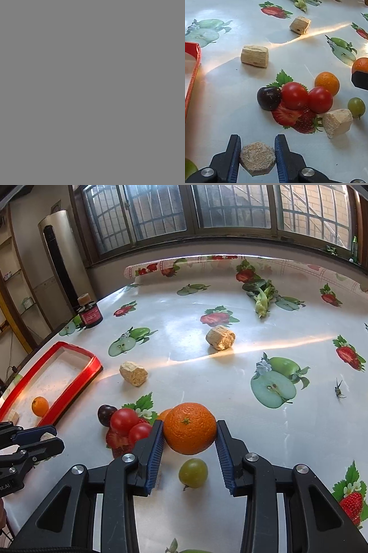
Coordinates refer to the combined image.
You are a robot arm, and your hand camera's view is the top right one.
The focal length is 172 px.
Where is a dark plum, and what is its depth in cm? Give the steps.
Position in the image: (269, 98)
Endpoints: (268, 86), (270, 110)
Size in pixels = √((270 - 268)² + (110 - 86)²) = 24 px
Physical size ≈ 2.7 cm
Depth = focal length · physical size / size in pixels = 172 · 2.7 / 24 = 19.4 cm
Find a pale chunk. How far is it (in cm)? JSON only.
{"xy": [337, 122], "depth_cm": 17.2}
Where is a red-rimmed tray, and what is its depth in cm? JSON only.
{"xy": [187, 91], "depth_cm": 16.0}
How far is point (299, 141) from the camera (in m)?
0.180
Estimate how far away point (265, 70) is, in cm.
23.6
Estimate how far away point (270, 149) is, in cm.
11.4
